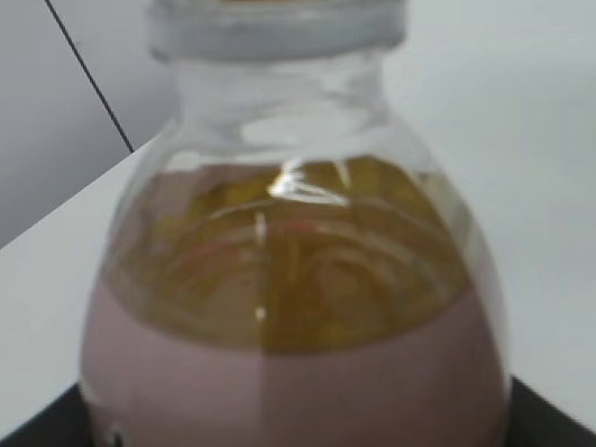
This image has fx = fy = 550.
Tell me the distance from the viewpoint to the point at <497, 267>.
28.8cm
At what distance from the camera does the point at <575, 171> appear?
32.3cm
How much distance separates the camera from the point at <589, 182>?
31.3cm
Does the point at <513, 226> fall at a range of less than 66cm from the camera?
yes
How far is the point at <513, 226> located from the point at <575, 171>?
5.6cm
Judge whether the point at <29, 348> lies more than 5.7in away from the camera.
yes
